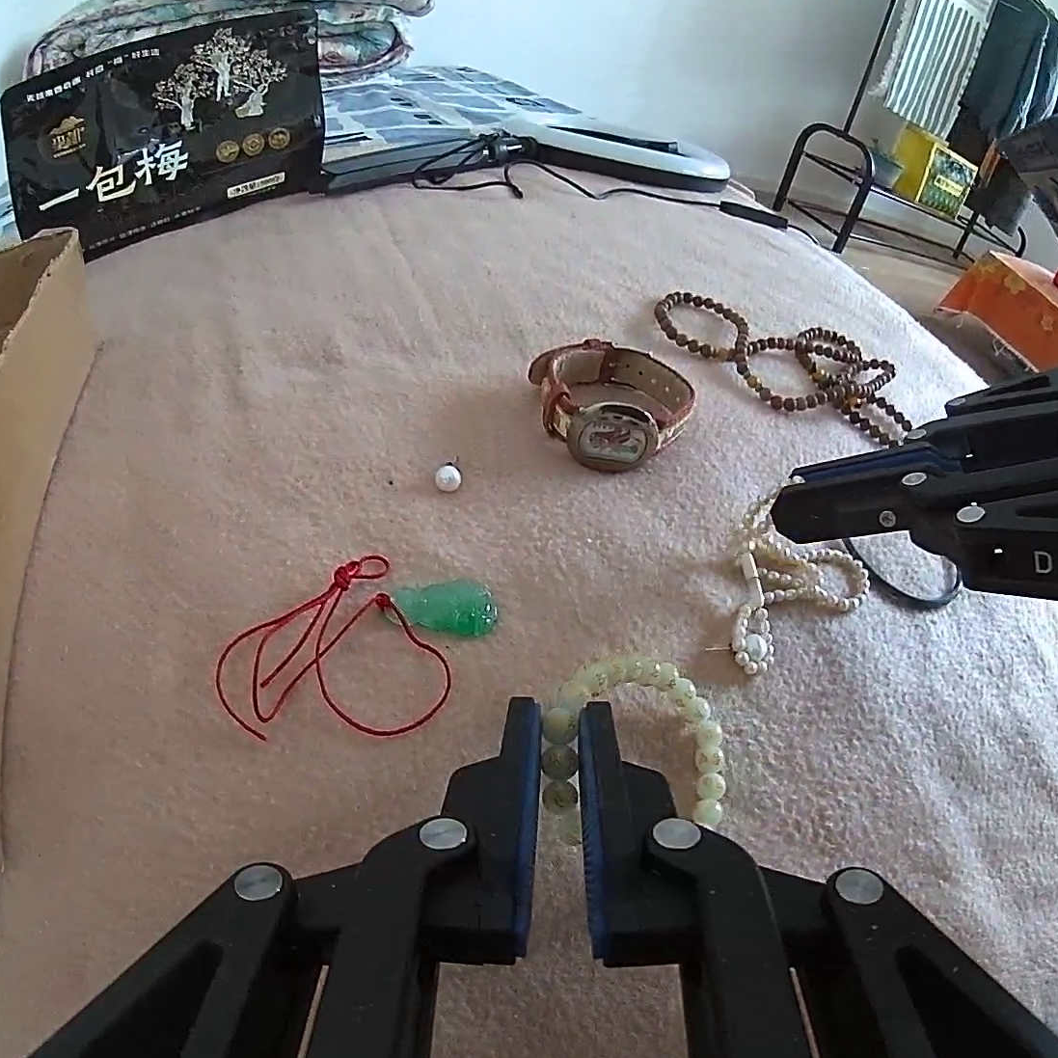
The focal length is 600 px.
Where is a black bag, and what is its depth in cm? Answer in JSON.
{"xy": [185, 125], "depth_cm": 26.1}
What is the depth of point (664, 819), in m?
0.086
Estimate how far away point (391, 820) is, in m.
0.129
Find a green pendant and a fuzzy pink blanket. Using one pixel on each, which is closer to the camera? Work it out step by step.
Green pendant: pixel (464, 609), depth ~ 16.7 cm
Fuzzy pink blanket: pixel (292, 366), depth ~ 22.2 cm
Compare the depths: 16.7 < 22.2
Closer: green pendant
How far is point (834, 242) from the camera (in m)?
1.589
